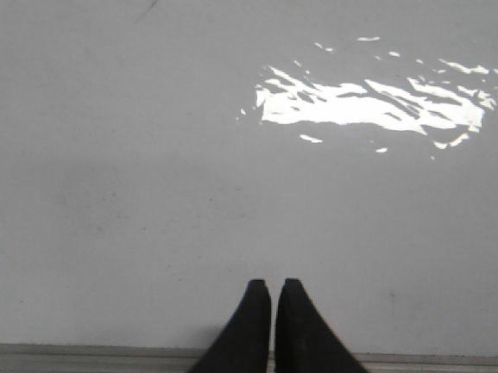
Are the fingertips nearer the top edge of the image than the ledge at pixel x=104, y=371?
yes
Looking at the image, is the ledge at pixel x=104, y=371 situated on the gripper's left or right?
left
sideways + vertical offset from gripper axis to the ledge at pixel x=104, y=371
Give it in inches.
left: 2.1in, down: 1.2in
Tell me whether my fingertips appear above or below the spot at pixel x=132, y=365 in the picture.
above
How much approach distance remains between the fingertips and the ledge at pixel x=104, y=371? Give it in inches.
0.4in
